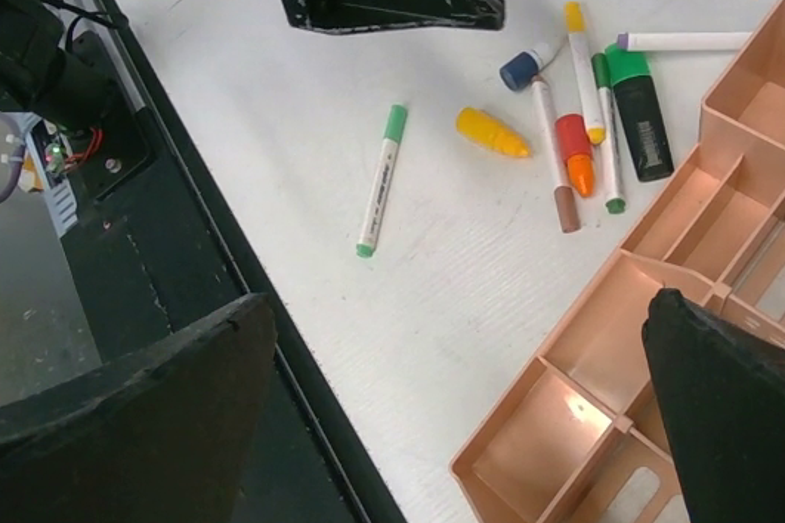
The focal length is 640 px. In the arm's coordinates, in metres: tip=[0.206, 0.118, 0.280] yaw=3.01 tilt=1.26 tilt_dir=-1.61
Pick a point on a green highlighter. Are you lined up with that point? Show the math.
Green highlighter: pixel (639, 108)
Going straight down, the gripper lands at: (588, 409)
Offset right in the image: about 0.049 m
Offset up in the image: about 0.194 m
Image right, in the arm's axes = (cos(yaw), sin(yaw)) = (cos(3.01), sin(3.01)) = (-0.991, 0.131)
Image up, in the arm's axes = (-sin(yaw), cos(yaw)) = (-0.131, -0.991)
Move = offset right * image right + offset up * image up = 0.049 * (-0.991, 0.131) + 0.194 * (-0.131, -0.991) = (-0.074, -0.186) m
Target = tip + move = (0.206, 0.118) + (-0.074, -0.186) = (0.132, -0.068) m
Length of the move = sqrt((-0.074)^2 + (-0.186)^2) = 0.200 m
Lined up (within 0.02 m)? 0.200 >= 0.02, so no
